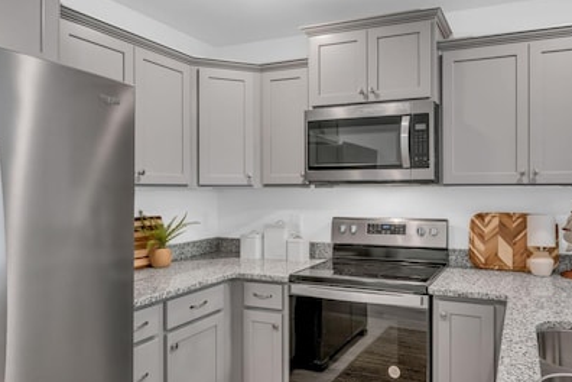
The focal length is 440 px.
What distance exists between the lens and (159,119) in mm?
2657

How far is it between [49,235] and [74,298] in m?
0.24

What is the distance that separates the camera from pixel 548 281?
2144 mm

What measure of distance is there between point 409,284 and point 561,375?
1.04 m

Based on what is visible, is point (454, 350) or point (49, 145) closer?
point (49, 145)

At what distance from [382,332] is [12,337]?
5.04ft

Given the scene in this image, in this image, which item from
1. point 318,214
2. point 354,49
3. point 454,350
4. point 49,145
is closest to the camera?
point 49,145

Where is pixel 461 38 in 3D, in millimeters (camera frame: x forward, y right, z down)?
(2355, 977, -847)

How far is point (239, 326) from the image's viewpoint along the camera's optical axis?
2.65 metres

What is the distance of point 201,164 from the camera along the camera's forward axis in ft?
9.50

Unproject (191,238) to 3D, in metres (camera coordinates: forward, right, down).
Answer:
(3.24, -0.65, 0.33)

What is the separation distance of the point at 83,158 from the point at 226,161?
135 centimetres

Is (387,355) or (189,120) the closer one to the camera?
(387,355)

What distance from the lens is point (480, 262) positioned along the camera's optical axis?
2.48m

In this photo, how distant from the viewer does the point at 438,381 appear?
2.11 meters

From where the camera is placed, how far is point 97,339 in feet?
5.58

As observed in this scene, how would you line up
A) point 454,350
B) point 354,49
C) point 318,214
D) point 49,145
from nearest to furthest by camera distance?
point 49,145, point 454,350, point 354,49, point 318,214

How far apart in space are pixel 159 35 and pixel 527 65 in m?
2.30

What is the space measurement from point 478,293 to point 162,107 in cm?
200

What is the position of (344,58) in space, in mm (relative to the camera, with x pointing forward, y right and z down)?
(2538, 346, -765)

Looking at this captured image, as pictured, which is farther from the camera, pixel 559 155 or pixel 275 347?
pixel 275 347

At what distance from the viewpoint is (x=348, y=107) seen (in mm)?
2502

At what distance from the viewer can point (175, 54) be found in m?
2.76
